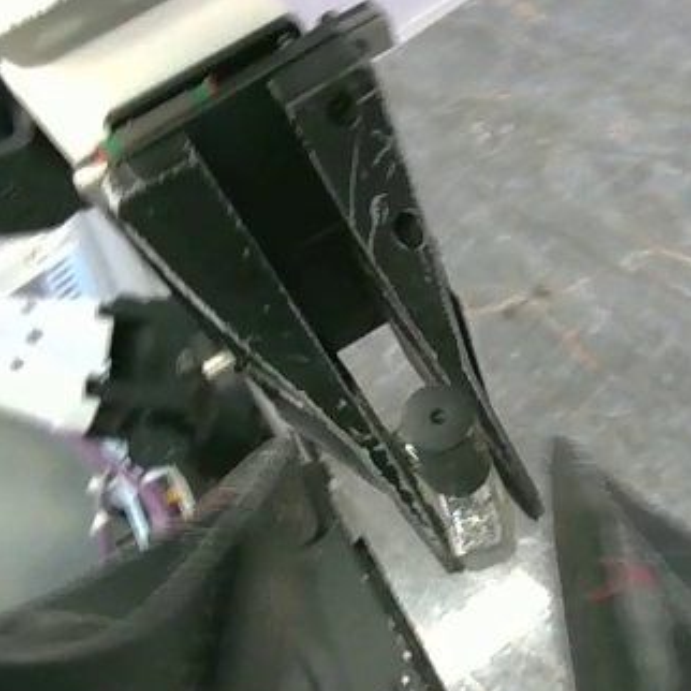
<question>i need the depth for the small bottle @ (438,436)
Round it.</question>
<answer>Approx. 17 cm.</answer>
